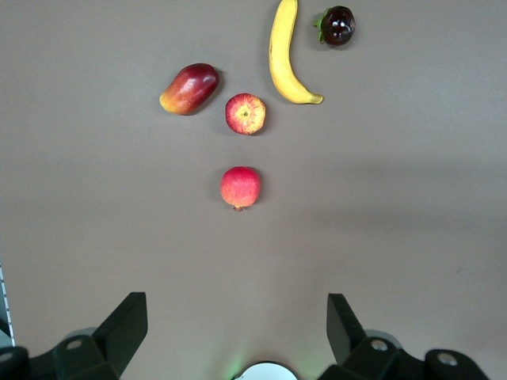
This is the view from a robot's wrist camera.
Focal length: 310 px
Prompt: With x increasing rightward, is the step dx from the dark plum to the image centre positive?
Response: No

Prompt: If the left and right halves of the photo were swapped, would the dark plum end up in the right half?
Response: No

